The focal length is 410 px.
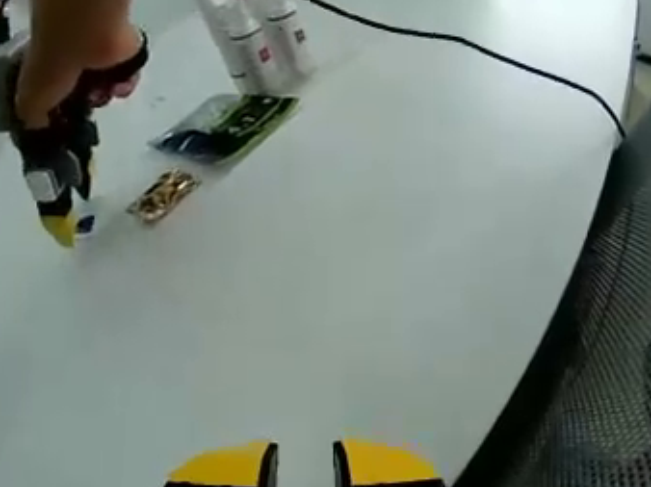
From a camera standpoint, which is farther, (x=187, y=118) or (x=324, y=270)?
(x=187, y=118)

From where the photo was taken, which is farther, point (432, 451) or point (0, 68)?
point (0, 68)

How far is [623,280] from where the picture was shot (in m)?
0.185

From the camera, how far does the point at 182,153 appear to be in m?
0.402

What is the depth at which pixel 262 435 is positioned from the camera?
0.188 metres

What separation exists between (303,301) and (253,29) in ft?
0.994

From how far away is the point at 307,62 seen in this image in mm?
442

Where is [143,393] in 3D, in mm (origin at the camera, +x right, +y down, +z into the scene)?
(-112, 93, 222)

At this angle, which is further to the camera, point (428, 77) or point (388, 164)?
point (428, 77)

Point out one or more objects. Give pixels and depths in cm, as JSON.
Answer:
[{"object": "white bench", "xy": [395, 212], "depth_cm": 26.9}, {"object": "upright tubes", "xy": [251, 20], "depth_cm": 38.1}]

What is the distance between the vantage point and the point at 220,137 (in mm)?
398

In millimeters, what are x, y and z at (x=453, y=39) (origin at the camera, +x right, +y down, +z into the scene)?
(160, -251, 439)

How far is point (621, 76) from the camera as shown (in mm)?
318

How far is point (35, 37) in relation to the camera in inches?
6.72

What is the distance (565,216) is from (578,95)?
169 millimetres

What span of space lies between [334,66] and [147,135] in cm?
25.4

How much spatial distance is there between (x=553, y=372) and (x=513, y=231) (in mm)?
93

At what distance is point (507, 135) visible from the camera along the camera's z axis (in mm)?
293
